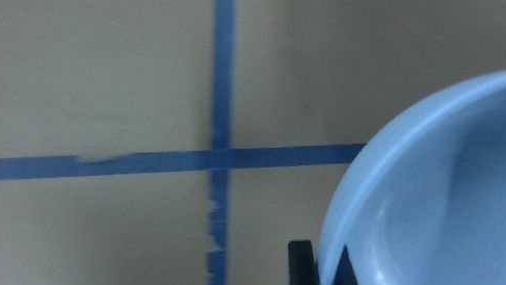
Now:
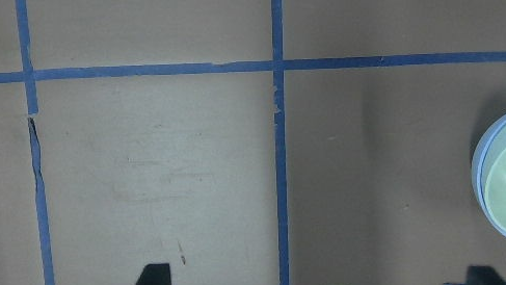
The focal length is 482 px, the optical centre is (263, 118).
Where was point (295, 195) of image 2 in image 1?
out of view
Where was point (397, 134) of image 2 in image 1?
hidden
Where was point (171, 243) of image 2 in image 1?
out of view
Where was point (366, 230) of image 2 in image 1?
out of view
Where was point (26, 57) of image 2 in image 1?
out of view
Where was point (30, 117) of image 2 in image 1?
out of view
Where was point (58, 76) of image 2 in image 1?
out of view
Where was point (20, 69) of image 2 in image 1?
out of view
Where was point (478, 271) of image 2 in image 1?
on the gripper
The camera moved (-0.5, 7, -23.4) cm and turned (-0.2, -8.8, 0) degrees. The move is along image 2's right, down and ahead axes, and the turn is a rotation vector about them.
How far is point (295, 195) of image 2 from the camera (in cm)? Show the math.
In image 1: out of view, so can't triangulate
Estimated depth ≈ 48.9 cm
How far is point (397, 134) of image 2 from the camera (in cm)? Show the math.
In image 1: hidden, so can't triangulate
Estimated depth ≈ 48.1 cm
